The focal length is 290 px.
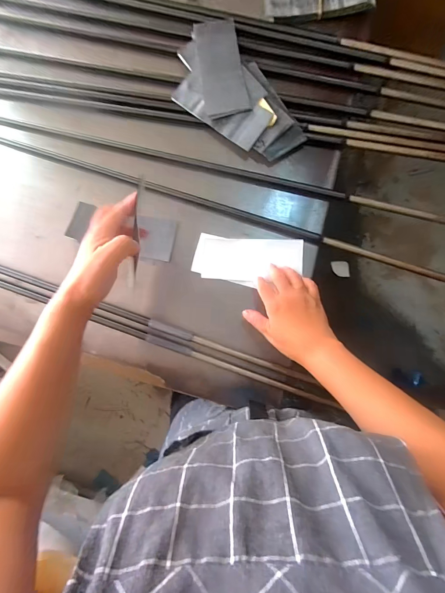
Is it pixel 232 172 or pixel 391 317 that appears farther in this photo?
pixel 391 317

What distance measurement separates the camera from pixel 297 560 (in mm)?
165

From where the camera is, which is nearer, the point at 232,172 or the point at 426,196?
the point at 232,172

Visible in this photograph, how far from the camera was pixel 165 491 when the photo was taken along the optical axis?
21.3 cm

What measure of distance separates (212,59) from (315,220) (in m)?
0.31

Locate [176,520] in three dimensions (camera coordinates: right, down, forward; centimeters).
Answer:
(-3.1, 15.0, 19.4)

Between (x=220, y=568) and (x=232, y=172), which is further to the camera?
(x=232, y=172)

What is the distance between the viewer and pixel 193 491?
0.21 meters

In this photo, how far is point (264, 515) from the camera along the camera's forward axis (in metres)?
0.19

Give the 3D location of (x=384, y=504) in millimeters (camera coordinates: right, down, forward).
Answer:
(105, 135, 189)

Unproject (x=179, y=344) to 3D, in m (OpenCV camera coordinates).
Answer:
(-0.069, 0.077, 0.464)

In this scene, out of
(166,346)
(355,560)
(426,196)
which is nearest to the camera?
(355,560)

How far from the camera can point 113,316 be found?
0.44 m

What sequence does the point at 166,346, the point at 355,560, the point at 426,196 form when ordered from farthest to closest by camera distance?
the point at 426,196, the point at 166,346, the point at 355,560

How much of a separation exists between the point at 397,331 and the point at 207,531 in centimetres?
121.7

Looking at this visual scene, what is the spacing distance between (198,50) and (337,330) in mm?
1054

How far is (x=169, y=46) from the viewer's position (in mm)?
488

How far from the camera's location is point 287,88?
478 millimetres

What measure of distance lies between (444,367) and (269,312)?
1.06 metres

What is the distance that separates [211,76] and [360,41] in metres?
0.25

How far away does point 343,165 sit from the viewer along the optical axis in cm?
117.5

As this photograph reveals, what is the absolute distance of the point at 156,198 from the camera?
0.47 metres

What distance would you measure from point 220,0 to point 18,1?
37.7 cm
